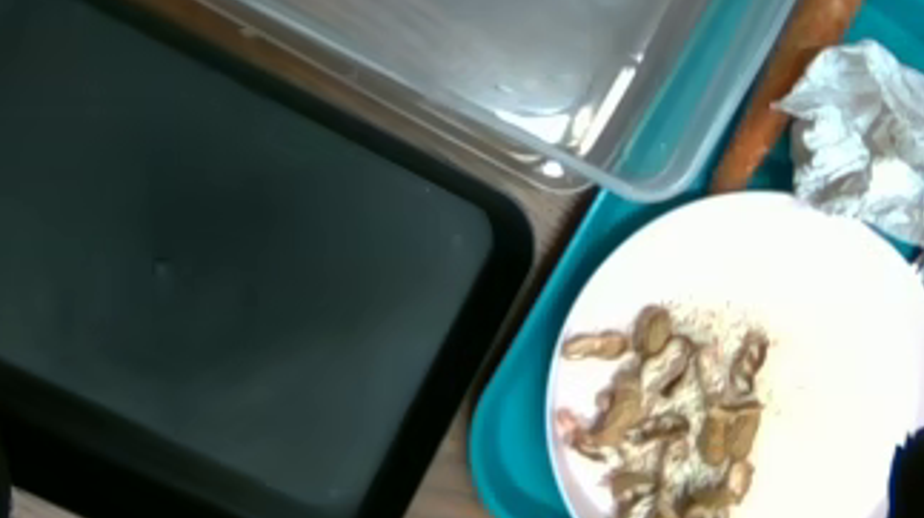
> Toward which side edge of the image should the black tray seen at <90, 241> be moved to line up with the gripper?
right
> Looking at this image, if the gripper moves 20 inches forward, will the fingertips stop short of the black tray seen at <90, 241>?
nope
